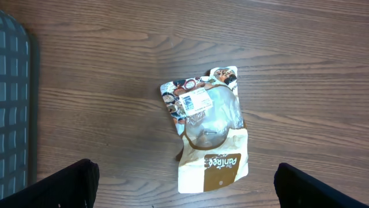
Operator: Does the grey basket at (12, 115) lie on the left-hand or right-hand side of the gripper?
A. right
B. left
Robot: B
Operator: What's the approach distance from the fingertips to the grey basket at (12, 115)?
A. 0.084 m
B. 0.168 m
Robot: B
